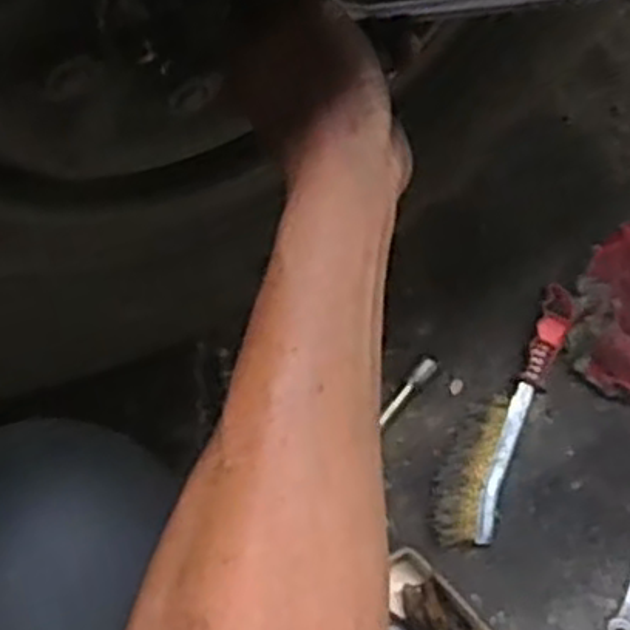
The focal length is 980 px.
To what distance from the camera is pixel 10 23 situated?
45.2cm

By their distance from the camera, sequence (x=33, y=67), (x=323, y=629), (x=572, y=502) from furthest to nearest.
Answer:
(x=572, y=502), (x=33, y=67), (x=323, y=629)

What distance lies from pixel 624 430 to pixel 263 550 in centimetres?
58.5

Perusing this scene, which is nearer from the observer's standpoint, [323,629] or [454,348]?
[323,629]

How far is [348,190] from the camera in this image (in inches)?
14.83

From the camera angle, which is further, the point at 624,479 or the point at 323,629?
the point at 624,479

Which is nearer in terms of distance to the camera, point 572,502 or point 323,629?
point 323,629

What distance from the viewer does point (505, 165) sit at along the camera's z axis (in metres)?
0.893

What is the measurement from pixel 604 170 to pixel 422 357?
10.10 inches

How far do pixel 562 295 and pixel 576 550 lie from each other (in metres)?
0.214

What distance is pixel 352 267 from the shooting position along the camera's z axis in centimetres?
37.3

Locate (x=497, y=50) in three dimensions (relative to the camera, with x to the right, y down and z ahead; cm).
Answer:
(17.1, -24.8, 89.5)

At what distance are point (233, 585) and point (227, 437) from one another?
5.2 cm

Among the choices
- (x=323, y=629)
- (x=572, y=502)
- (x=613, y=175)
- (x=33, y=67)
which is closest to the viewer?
(x=323, y=629)

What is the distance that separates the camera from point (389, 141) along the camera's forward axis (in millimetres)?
392

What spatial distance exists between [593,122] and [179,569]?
0.719 metres

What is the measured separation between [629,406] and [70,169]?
0.521 metres

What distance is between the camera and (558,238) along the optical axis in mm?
887

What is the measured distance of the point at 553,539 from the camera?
80.8 cm

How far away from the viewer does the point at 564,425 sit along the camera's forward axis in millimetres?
844

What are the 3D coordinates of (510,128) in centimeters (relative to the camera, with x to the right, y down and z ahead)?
(18.1, -17.4, 89.6)

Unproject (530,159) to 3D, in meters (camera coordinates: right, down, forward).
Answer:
(0.200, -0.145, 0.896)

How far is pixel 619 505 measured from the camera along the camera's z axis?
2.672ft
